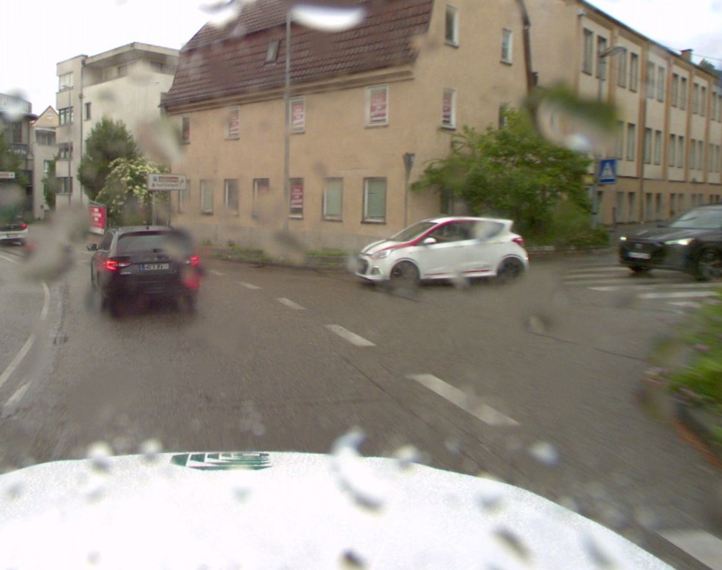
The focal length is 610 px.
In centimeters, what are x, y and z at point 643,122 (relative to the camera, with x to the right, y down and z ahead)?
(1486, -898, 3733)

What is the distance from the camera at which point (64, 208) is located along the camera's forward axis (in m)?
47.4

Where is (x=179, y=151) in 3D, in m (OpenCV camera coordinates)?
(-8.42, -6.08, 26.89)

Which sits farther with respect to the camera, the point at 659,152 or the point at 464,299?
the point at 659,152

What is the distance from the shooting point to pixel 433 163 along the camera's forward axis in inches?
808

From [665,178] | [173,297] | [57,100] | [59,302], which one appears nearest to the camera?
[173,297]

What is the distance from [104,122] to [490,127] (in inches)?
1083

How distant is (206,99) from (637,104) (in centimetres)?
2398

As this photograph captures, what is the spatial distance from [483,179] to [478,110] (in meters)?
3.96

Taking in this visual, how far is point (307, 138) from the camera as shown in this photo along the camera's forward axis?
72.8 feet

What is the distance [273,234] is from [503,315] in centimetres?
1479

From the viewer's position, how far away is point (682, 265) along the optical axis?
50.6 ft

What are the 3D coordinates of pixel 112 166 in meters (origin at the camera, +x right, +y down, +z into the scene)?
(-15.58, -7.27, 35.44)

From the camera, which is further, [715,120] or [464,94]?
[715,120]

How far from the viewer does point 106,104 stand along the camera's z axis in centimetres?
4248

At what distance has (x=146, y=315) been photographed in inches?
368

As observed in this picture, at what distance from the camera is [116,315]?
933cm

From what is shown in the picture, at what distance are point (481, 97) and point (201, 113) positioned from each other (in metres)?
11.5

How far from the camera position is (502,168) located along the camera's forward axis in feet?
65.7

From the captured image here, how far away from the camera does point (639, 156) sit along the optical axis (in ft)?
122

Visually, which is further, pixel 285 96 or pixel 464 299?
pixel 285 96

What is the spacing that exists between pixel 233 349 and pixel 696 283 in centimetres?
496

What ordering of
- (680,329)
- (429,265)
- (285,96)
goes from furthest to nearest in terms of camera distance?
1. (285,96)
2. (429,265)
3. (680,329)
